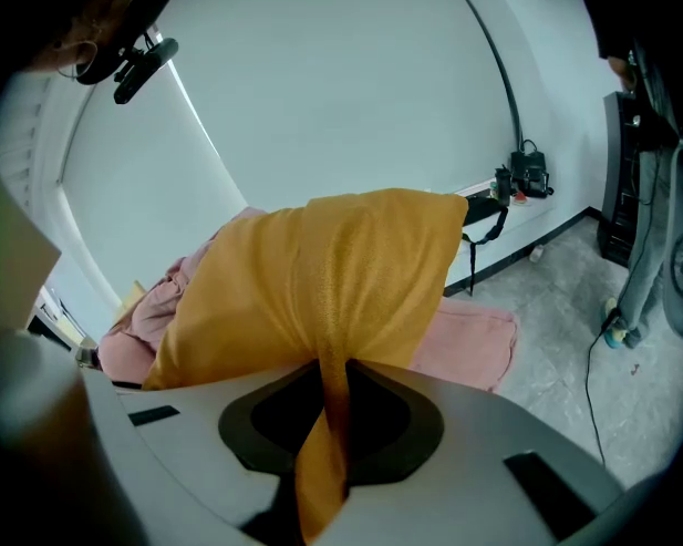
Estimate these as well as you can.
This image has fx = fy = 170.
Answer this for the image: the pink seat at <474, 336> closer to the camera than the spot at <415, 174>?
yes
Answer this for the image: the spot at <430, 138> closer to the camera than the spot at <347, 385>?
no
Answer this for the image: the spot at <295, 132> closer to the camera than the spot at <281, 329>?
no
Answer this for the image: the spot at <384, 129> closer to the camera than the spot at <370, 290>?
no
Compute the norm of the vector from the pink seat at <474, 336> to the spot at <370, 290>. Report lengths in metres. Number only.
0.205
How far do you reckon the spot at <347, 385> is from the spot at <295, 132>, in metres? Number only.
0.876
